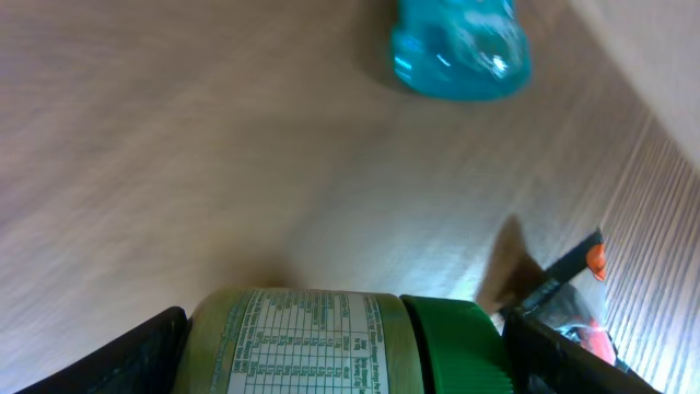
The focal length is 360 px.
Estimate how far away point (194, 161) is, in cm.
16.3
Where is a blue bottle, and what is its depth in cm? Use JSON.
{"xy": [459, 49], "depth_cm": 18.9}
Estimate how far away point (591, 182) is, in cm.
26.4
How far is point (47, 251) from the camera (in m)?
0.139
